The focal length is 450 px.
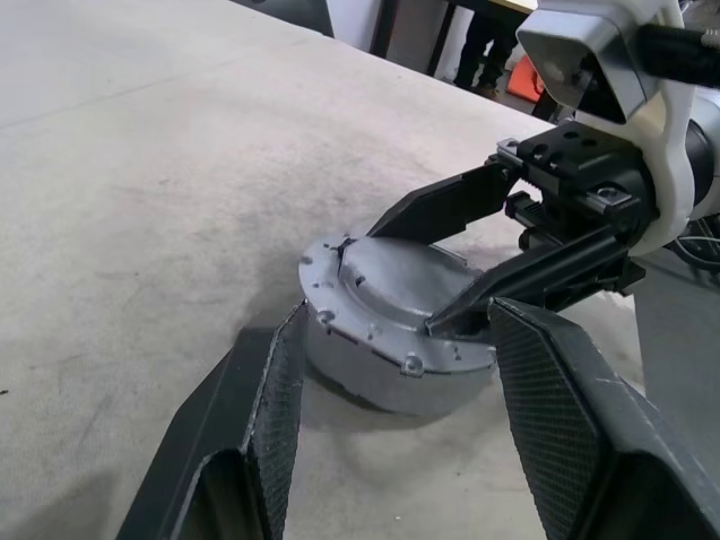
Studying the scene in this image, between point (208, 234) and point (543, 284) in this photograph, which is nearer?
point (543, 284)

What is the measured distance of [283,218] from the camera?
0.246 m

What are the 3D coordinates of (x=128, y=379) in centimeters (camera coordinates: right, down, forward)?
(-7.9, 3.8, 15.3)

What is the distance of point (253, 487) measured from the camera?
0.063m

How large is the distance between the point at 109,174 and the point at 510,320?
228mm

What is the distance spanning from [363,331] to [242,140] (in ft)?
0.676

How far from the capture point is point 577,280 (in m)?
0.149

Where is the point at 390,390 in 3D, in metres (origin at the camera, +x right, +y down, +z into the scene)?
(0.010, 0.041, 0.150)

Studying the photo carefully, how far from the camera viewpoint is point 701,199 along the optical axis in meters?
0.174

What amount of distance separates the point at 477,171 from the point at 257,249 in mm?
110

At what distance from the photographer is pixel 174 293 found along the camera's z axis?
7.37 inches

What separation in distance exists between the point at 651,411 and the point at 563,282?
0.088 m

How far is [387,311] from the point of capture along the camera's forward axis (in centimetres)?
15.4

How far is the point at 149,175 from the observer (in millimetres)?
247

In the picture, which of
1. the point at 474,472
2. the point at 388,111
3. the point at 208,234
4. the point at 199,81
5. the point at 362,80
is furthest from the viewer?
the point at 362,80

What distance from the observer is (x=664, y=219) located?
6.53 inches

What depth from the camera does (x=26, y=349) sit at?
0.152 meters

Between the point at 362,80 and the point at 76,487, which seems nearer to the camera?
the point at 76,487

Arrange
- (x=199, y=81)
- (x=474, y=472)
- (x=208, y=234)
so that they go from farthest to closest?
(x=199, y=81) > (x=208, y=234) > (x=474, y=472)

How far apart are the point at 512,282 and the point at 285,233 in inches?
5.11

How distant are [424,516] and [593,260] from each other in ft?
0.327

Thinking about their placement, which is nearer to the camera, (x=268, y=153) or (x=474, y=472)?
(x=474, y=472)

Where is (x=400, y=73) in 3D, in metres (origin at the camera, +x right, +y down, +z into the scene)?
(0.047, -0.228, 0.521)
